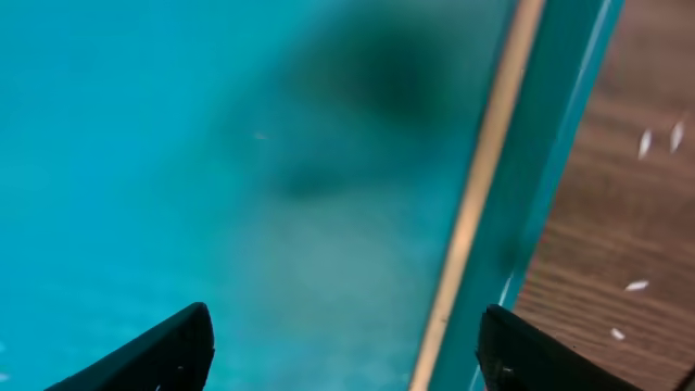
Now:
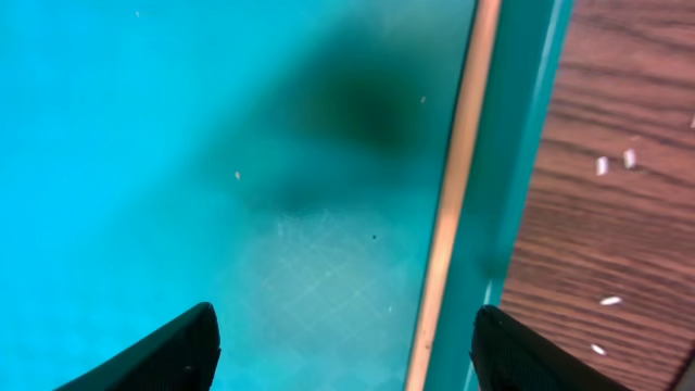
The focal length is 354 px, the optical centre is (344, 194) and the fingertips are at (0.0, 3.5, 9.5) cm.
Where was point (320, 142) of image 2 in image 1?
[341, 117]
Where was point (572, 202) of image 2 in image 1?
[608, 182]
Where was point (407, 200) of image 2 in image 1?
[430, 182]
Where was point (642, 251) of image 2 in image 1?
[677, 238]
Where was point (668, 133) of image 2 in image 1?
out of view
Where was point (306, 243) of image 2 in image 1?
[319, 225]
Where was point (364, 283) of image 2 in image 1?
[378, 268]
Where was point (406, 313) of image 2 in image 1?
[422, 291]
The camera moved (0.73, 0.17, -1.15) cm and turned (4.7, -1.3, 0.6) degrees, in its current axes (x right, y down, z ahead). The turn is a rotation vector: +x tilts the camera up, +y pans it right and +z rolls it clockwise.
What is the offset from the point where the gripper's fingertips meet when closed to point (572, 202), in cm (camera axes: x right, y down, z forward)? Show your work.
Same point in image 1: (608, 182)
Lens distortion: small
Corrected for the turn = (608, 182) rotated by (-4.7, 1.3, -0.6) degrees = (621, 208)
Parallax in x = 621 - 572 = 49 px
Pixels from centre = 621 - 344 = 277 px
Depth = (focal length * move right - pixels from centre * move ahead) / parallax = (354 * 0.73 - 277 * (-1.15)) / 49 = (258.42 - (-318.55)) / 49 = 576.97 / 49 = 11.8 cm
Right of the camera = (x - centre x) * depth / focal length = (572 - 344) * 11.8 / 354 = 7.6 cm
Down from the camera = (y - centre y) * depth / focal length = (202 - 194) * 11.8 / 354 = 0.3 cm
From the fingertips = (right, down, depth) - fingertips = (7.6, 0.3, 11.8) - (0.0, 3.5, 9.5) = (7.6, -3.2, 2.3) cm
Between the fingers? no
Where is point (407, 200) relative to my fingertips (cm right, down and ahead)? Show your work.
Same point in image 1: (430, 182)
Lens distortion: small
Corrected for the turn = (430, 182) rotated by (-4.7, 1.3, -0.6) degrees = (439, 210)
Parallax in x = 439 - 407 = 32 px
Pixels from centre = 439 - 344 = 95 px
Depth = (focal length * move right - pixels from centre * move ahead) / parallax = (354 * 0.73 - 95 * (-1.15)) / 32 = (258.42 - (-109.25)) / 32 = 367.67 / 32 = 11.5 cm
Right of the camera = (x - centre x) * depth / focal length = (407 - 344) * 11.5 / 354 = 2.0 cm
Down from the camera = (y - centre y) * depth / focal length = (200 - 194) * 11.5 / 354 = 0.2 cm
From the fingertips = (right, down, depth) - fingertips = (2.0, 0.2, 11.5) - (0.0, 3.5, 9.5) = (2.0, -3.3, 2.0) cm
Between the fingers? no
